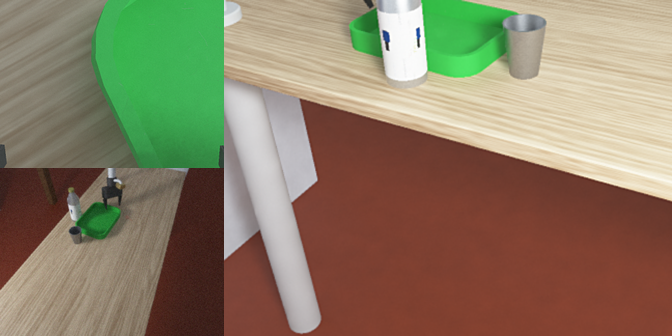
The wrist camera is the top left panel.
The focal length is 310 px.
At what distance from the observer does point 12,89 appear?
17.0cm

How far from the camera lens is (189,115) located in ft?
0.589

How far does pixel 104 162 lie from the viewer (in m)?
0.178

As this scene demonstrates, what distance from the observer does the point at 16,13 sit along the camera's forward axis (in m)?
0.169

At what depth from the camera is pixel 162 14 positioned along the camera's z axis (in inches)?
6.90

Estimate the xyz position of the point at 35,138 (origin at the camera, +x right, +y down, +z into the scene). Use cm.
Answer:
(-4.1, 2.9, 17.3)

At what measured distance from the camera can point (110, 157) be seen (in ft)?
0.585

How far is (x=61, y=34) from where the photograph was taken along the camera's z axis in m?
0.172

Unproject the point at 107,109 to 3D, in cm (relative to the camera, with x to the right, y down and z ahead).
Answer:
(-0.3, 1.4, 17.7)

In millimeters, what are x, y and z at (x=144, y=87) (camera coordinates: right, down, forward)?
(18, 2, 176)

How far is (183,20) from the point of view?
0.580 ft

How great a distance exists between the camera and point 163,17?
175 mm
